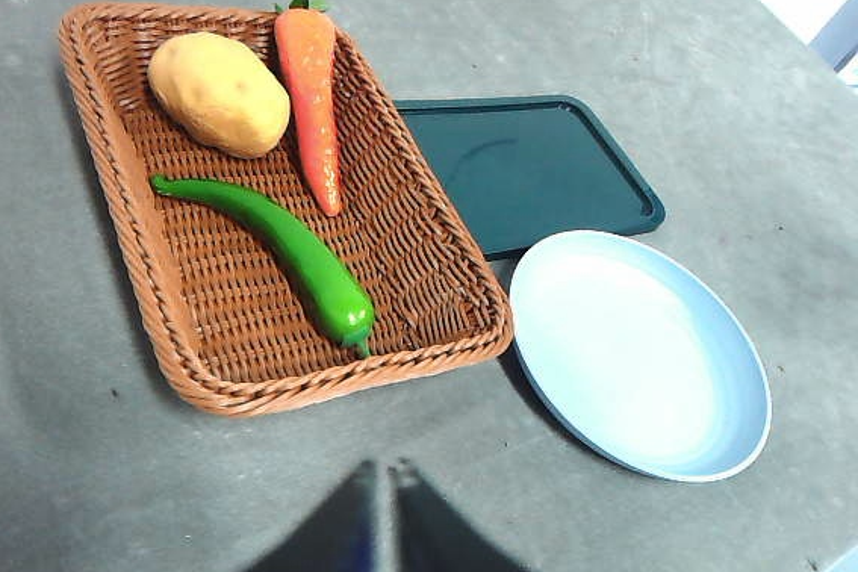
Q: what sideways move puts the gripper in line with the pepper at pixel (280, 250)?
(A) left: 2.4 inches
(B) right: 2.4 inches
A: (A)
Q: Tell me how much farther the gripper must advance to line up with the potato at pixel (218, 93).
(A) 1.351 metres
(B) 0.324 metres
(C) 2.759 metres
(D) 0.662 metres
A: (B)
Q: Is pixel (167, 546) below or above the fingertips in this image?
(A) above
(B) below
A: (B)
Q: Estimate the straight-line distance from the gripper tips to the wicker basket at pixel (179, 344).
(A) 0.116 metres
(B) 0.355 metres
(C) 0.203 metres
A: (C)
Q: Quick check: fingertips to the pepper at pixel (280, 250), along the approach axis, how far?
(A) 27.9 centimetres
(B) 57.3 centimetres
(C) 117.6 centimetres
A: (A)
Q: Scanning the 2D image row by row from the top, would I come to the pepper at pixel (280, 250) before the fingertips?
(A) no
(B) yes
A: (B)
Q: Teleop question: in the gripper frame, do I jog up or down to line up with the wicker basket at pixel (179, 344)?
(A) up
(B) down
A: (B)
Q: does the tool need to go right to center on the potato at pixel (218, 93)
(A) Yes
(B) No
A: (B)
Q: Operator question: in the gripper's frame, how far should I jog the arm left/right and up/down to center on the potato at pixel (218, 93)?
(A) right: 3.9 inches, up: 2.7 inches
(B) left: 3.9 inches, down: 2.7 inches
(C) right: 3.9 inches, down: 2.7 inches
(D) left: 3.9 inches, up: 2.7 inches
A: (D)
